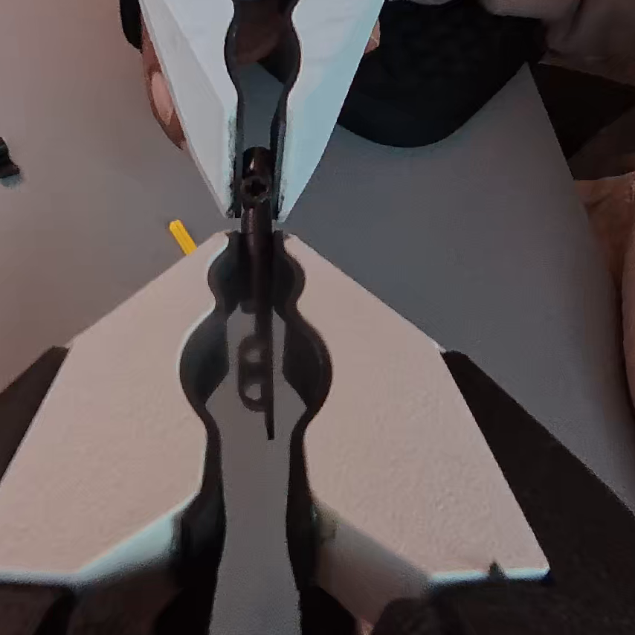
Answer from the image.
**Question:** Which has the larger depth value, the surface at (x=13, y=308) or the surface at (x=224, y=298)? Return JSON.
**Answer:** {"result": "surface at (x=13, y=308)"}

**Question:** Would the surface at (x=360, y=170) be farther from the viewpoint than the surface at (x=561, y=59)? Return JSON.
**Answer:** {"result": false}

**Question:** Which sits closer to the camera, the surface at (x=569, y=100) or the surface at (x=126, y=555), in this frame? Return JSON.
**Answer:** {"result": "surface at (x=126, y=555)"}

**Question:** Give the depth of the surface at (x=72, y=543) relative to the camera. Use centimeters. Return JSON.
**Answer:** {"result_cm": 7}

**Question:** Please estimate how far the surface at (x=561, y=59) lies from the surface at (x=72, y=543). Use centimeters. Return JSON.
**Answer:** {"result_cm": 53}

**Question:** Between the surface at (x=224, y=298) and the surface at (x=126, y=555), how far is it? Use centimeters. Return JSON.
**Answer:** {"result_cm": 6}

